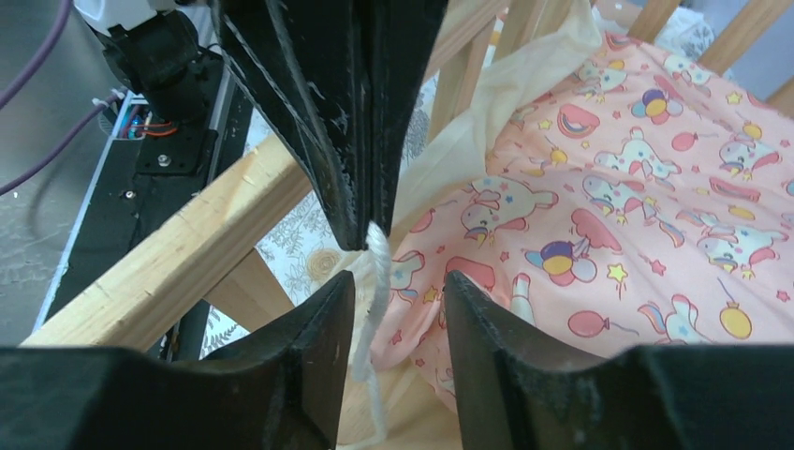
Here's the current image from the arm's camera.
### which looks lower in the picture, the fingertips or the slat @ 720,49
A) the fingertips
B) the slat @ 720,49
A

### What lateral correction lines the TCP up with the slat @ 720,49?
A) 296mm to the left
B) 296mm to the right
B

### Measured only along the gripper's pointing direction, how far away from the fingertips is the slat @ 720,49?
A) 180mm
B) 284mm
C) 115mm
B

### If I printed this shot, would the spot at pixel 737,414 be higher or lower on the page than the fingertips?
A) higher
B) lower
B

